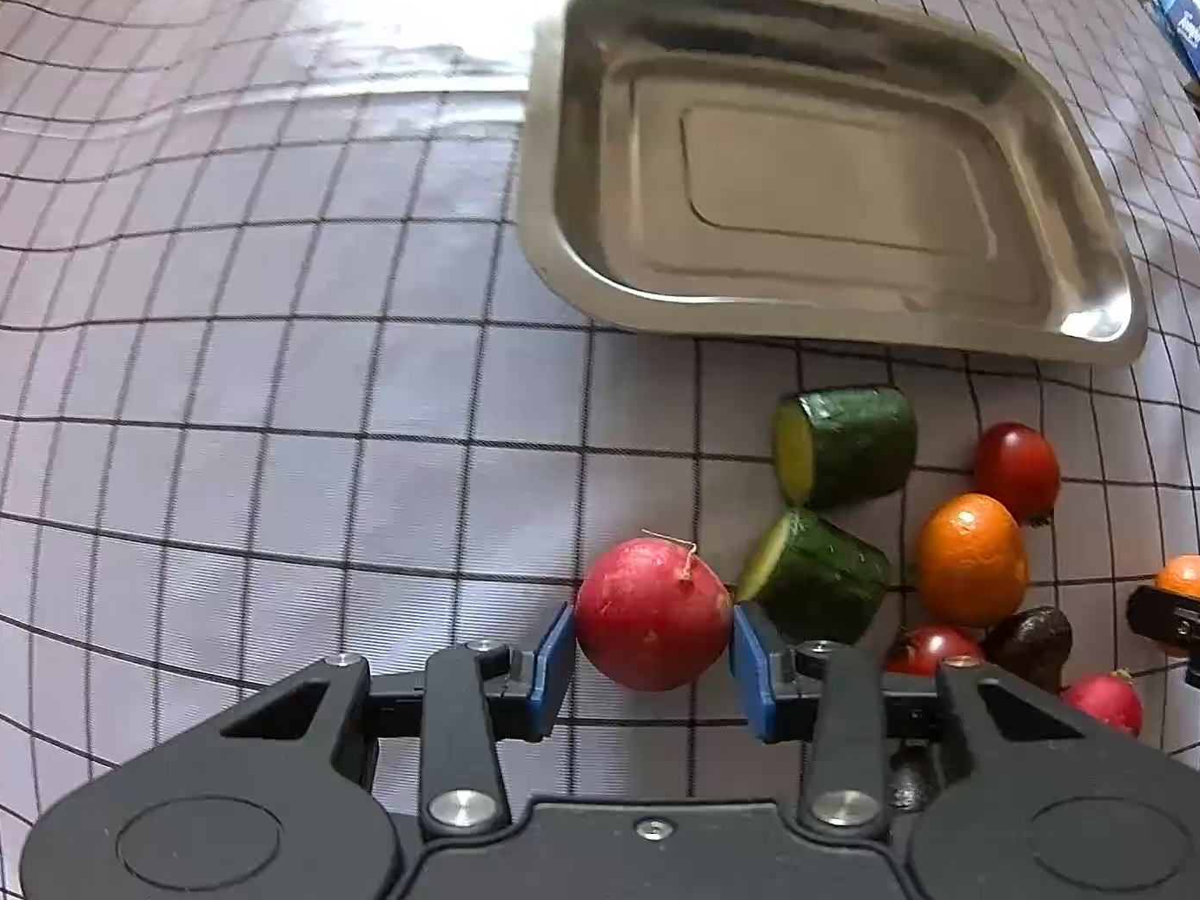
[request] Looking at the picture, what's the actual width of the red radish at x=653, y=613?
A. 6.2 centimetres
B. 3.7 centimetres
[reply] B. 3.7 centimetres
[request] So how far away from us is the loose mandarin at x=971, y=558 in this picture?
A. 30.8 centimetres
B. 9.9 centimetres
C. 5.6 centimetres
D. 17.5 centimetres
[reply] D. 17.5 centimetres
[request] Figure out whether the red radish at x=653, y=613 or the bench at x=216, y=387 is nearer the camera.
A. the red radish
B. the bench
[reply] A. the red radish
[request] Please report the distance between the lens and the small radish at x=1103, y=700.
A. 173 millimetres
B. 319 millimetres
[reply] A. 173 millimetres
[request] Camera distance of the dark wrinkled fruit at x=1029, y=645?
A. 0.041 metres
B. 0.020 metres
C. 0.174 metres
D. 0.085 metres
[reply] C. 0.174 metres
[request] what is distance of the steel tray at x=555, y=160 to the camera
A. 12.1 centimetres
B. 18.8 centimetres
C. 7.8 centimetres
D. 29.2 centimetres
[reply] B. 18.8 centimetres
